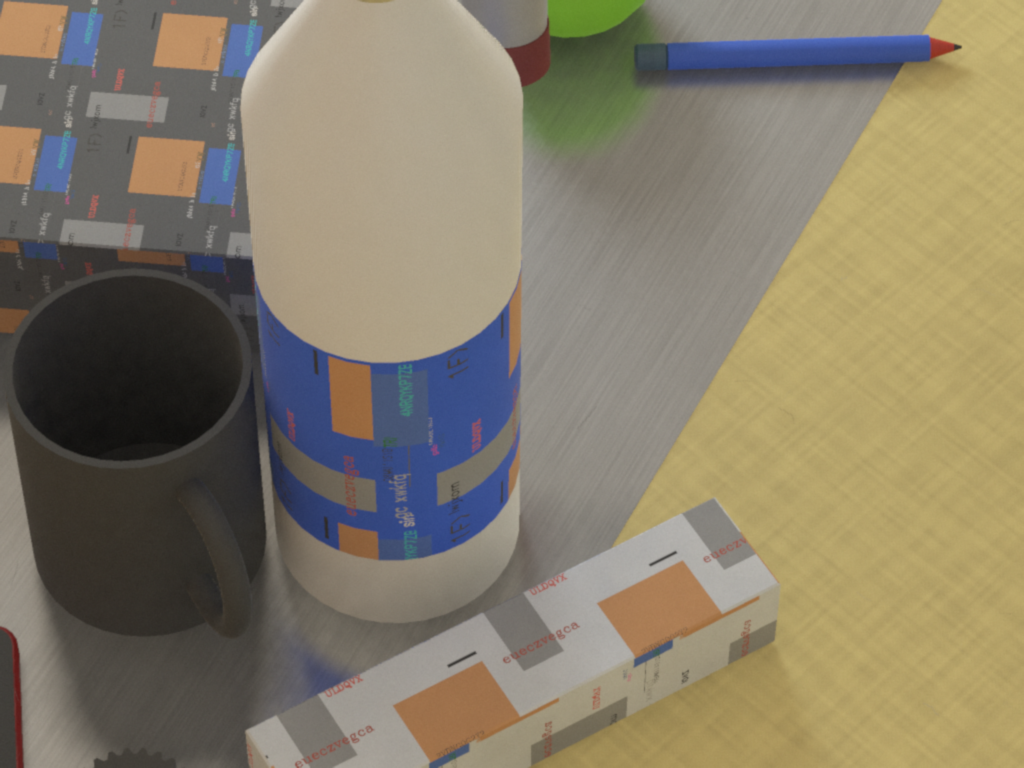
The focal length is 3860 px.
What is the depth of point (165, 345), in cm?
135.5
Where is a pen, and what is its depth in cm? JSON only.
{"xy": [789, 52], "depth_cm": 151.0}
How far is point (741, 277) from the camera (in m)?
1.456
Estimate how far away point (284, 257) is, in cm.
121.6
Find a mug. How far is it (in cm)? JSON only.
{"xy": [131, 402], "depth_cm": 138.4}
